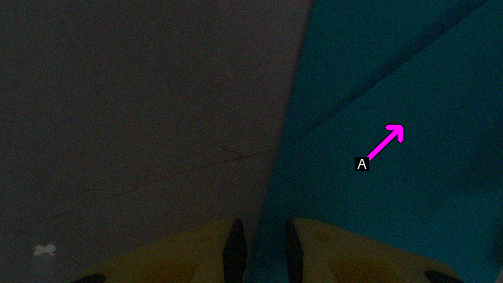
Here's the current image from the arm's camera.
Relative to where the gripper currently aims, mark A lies 4cm right and 2cm up.
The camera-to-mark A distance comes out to 10cm.
